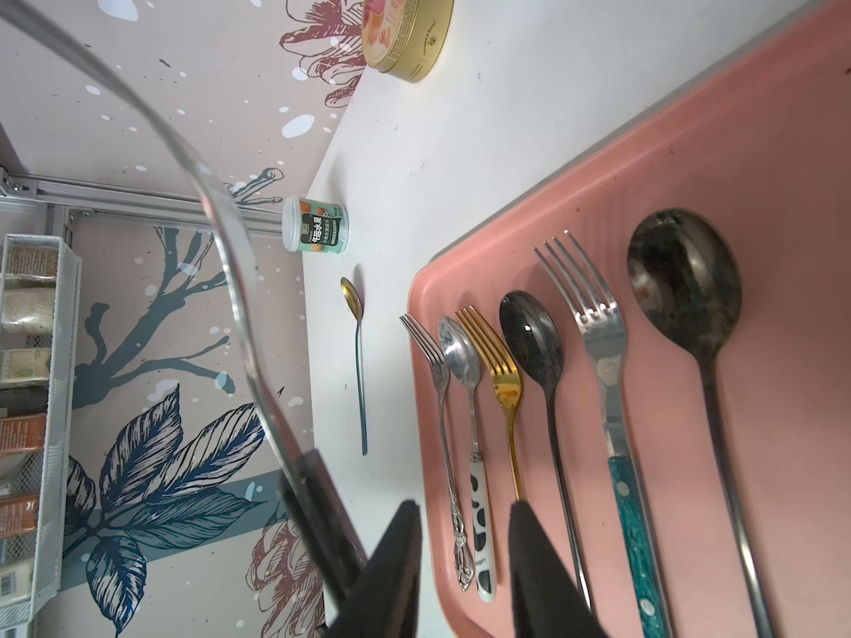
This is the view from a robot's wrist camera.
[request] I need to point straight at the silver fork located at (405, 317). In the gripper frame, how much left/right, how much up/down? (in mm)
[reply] To center the silver fork located at (405, 317) on the tool axis, the gripper moves 49 millimeters to the left and 48 millimeters down.
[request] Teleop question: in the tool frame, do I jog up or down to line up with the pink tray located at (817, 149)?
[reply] For pointing at the pink tray located at (817, 149), the required vertical shift in gripper coordinates is up.
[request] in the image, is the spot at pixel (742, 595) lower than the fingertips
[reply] Yes.
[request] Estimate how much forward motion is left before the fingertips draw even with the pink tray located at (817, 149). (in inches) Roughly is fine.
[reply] 3 inches or so.
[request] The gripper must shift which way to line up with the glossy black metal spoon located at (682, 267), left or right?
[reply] Confirmed: right.
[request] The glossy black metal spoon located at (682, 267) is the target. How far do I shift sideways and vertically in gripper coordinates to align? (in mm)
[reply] It's 82 millimeters to the right and 43 millimeters up in the gripper's frame.
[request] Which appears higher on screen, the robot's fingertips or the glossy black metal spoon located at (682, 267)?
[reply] In the image, the glossy black metal spoon located at (682, 267) appears higher than the robot's fingertips.
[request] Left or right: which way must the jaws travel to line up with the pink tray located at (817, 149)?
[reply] Right!
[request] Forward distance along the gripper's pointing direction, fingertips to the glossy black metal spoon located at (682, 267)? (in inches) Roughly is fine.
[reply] I'd say 3 inches.
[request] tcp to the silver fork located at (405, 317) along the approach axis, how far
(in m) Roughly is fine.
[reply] The silver fork located at (405, 317): 0.21 meters.
